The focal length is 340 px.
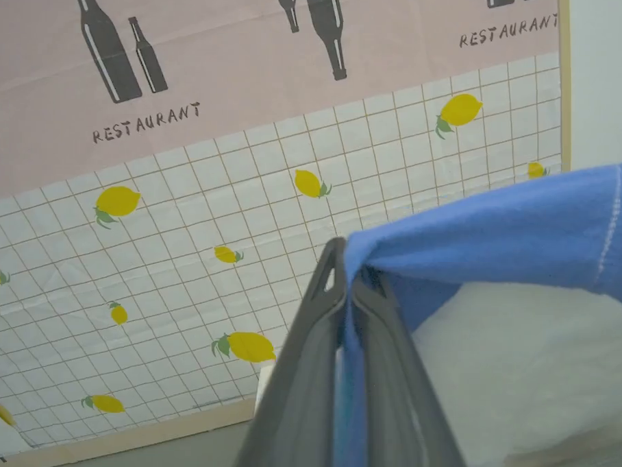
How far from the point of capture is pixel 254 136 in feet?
1.795

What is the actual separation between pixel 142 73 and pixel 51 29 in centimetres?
13.0

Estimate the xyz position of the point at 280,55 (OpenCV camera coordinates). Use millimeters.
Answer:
(-46, -268, 504)

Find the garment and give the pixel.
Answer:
[516, 230]

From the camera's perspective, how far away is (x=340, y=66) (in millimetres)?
511

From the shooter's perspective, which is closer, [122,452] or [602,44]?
[602,44]

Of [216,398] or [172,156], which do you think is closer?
[172,156]

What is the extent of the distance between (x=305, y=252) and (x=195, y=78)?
13.19 inches

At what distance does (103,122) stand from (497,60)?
0.629 meters

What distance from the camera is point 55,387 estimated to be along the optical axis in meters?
0.725

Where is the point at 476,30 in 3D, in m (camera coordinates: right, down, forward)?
(0.258, -0.319, 0.496)

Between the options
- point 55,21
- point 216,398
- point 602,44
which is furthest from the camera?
point 216,398

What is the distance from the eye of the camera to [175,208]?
586 mm

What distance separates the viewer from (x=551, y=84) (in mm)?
529

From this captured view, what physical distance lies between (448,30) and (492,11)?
76 millimetres

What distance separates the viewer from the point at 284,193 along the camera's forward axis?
585mm

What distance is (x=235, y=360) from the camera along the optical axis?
28.34 inches

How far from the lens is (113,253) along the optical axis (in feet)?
2.010
